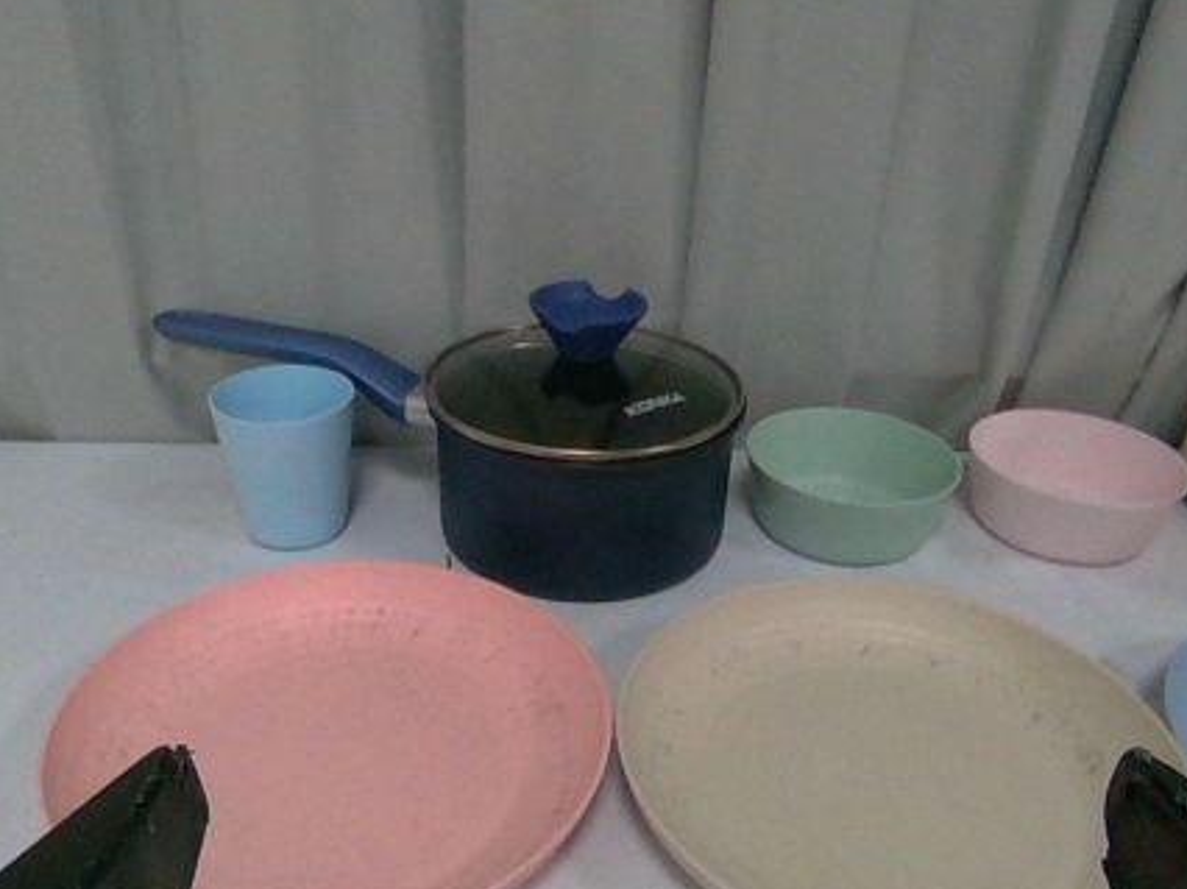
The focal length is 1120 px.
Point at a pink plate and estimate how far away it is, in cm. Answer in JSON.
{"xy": [327, 745], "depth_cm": 47.6}
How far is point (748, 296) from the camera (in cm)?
64.5
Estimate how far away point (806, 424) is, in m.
0.67
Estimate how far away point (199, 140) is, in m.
0.59
